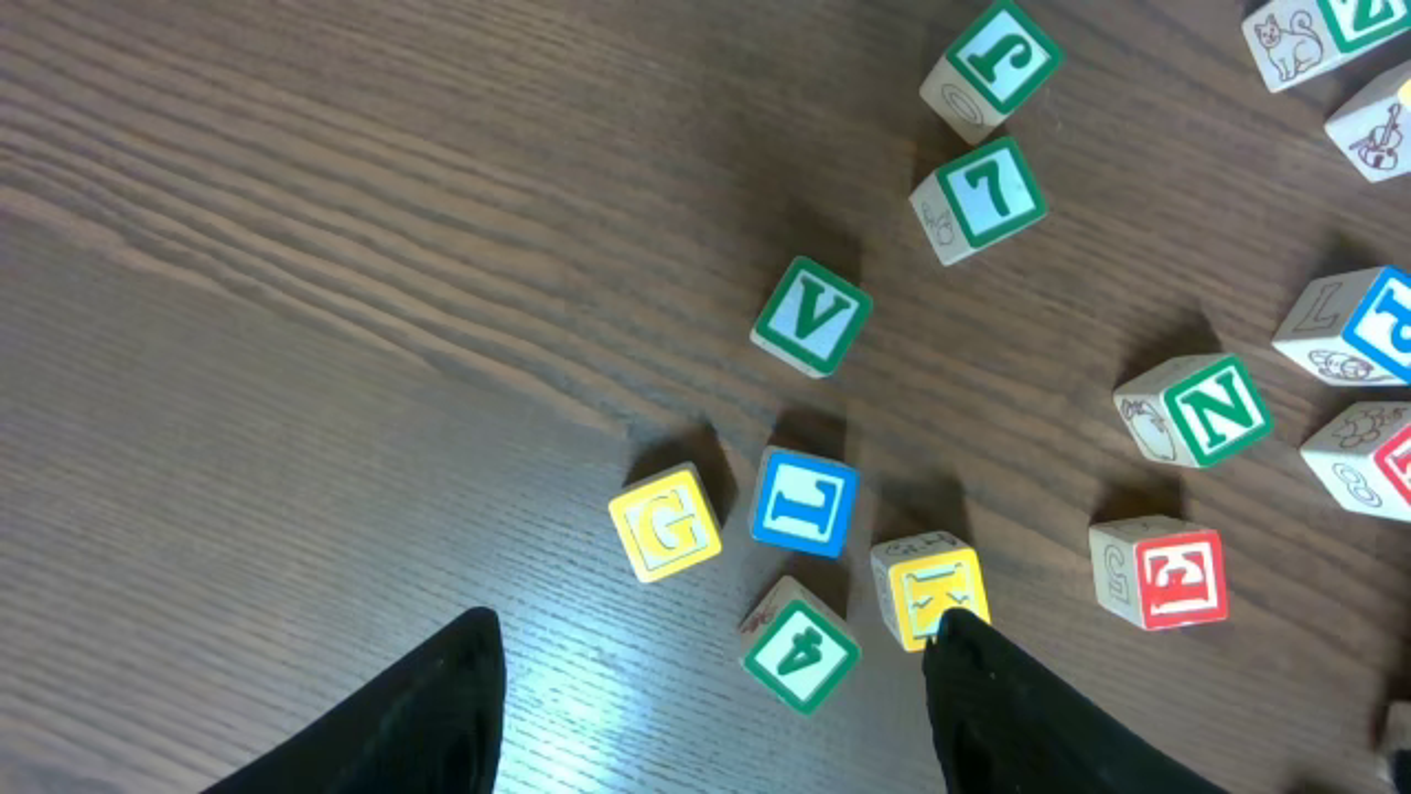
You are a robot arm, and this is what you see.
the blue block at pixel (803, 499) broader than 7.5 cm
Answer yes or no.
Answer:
No
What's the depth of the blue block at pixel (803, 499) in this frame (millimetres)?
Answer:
237 mm
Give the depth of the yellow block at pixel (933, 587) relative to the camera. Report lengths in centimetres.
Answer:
23.7 cm
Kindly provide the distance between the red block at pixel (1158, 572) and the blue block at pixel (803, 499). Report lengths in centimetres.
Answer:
12.1 cm
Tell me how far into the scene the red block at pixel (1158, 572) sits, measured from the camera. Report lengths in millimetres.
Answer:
237 mm
